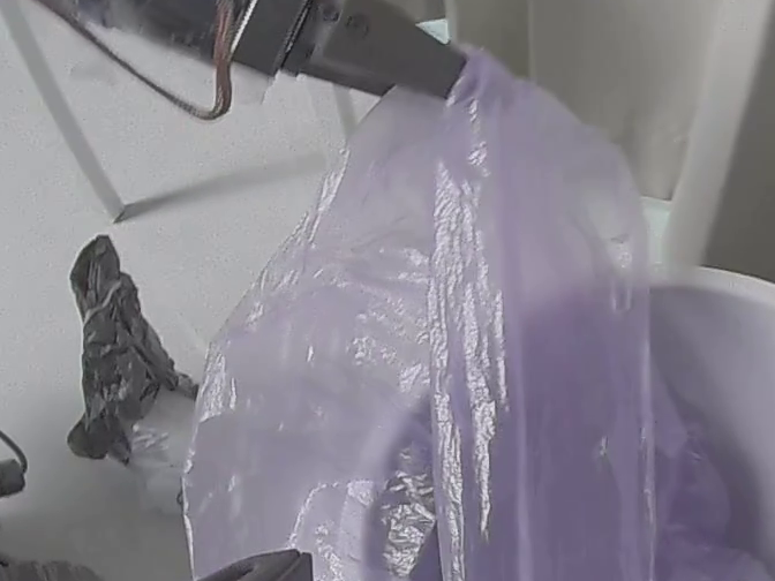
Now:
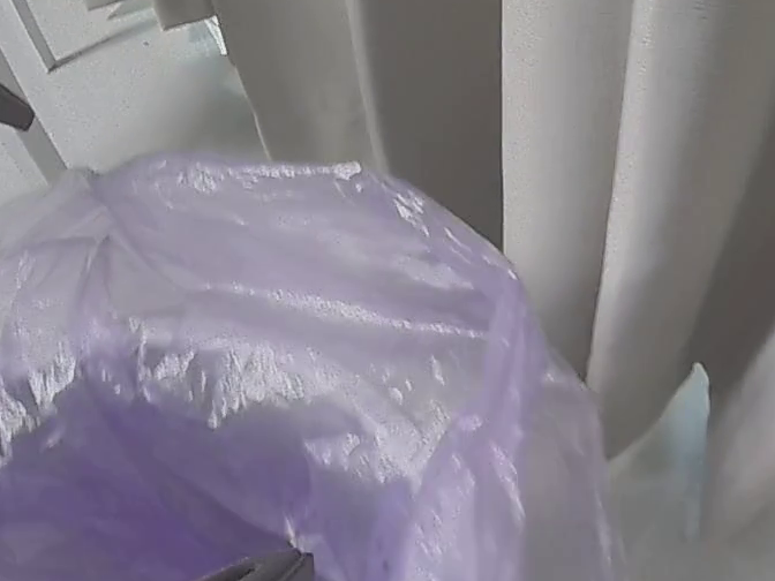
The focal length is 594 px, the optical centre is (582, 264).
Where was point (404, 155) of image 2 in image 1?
[737, 175]
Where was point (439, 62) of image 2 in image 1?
out of view
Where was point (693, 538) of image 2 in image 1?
out of view
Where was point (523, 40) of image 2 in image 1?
out of view
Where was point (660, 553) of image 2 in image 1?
out of view
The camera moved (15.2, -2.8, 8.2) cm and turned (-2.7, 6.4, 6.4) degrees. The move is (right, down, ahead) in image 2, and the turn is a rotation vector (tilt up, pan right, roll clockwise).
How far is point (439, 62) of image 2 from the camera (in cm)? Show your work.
Match in image 1: out of view, so can't triangulate
Estimated depth: about 28.6 cm
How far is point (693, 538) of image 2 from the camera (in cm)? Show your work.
Match in image 1: out of view, so can't triangulate
Estimated depth: about 39.2 cm
